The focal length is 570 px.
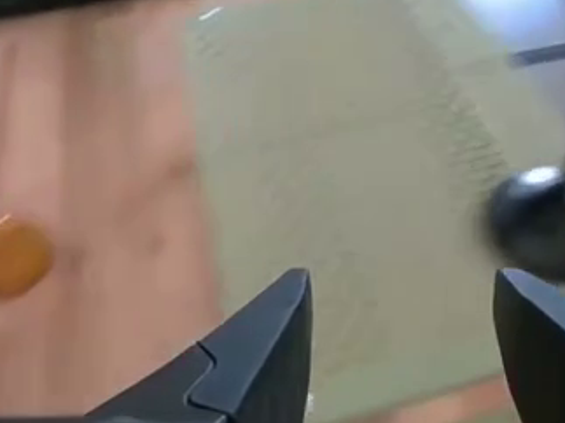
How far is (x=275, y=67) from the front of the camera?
38.9 centimetres

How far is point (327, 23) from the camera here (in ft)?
1.355

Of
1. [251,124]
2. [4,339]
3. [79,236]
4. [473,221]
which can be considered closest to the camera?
[473,221]

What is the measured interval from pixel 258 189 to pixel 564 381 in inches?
10.19

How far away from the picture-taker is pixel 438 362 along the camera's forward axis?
25.3 cm

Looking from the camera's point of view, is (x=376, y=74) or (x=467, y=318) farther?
(x=376, y=74)

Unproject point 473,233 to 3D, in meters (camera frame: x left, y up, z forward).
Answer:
(-0.101, -0.012, 0.292)

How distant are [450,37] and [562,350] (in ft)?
1.164

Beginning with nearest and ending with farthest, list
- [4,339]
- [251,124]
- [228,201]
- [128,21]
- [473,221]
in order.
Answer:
[473,221] → [228,201] → [251,124] → [4,339] → [128,21]

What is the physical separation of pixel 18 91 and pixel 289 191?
41.9 centimetres

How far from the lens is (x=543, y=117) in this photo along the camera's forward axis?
1.094 ft

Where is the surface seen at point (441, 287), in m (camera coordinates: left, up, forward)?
(-0.079, -0.038, 0.275)

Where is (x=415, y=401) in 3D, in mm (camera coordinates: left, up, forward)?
(-59, -84, 246)

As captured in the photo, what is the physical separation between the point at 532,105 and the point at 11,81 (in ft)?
1.738

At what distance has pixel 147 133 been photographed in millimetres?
564

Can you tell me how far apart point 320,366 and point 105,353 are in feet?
0.736

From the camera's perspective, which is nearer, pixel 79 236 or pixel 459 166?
pixel 459 166

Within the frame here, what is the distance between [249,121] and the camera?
0.361 metres

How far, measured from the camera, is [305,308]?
9.3cm

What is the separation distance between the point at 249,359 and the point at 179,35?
0.630 meters

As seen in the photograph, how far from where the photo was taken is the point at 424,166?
12.68 inches

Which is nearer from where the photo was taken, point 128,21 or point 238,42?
point 238,42

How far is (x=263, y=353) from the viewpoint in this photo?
72 mm
